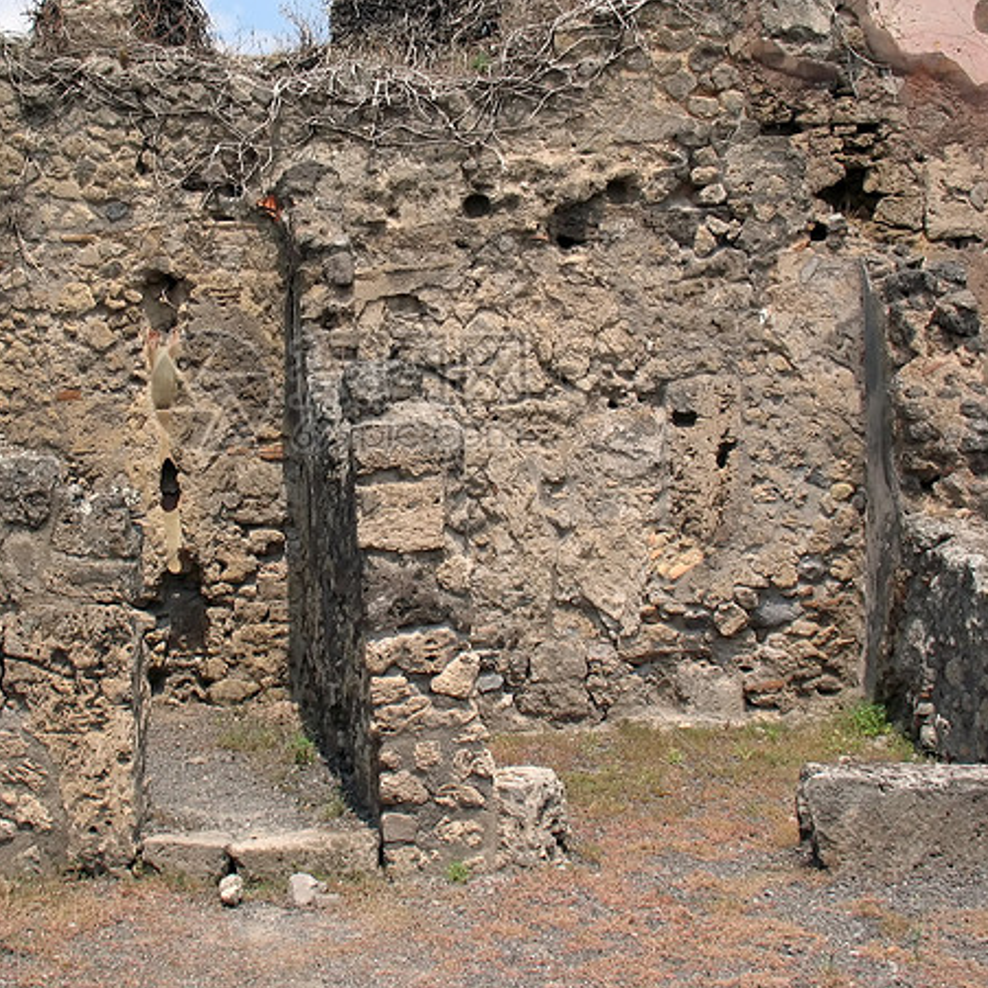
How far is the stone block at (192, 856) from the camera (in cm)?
599.2
